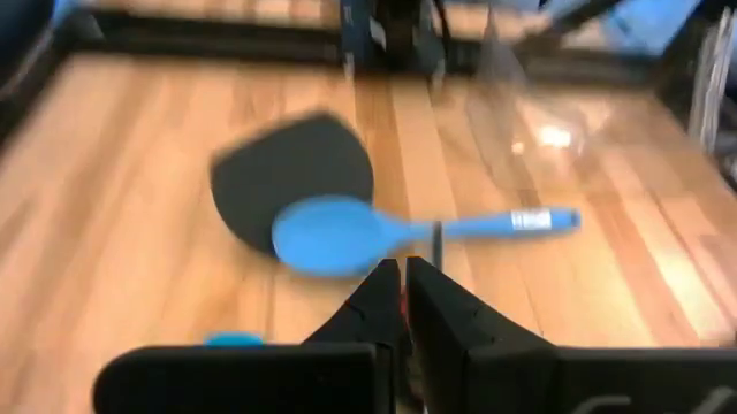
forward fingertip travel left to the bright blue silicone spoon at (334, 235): 6 inches
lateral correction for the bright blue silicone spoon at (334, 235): left
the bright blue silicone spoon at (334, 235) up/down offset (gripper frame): down by 2 inches
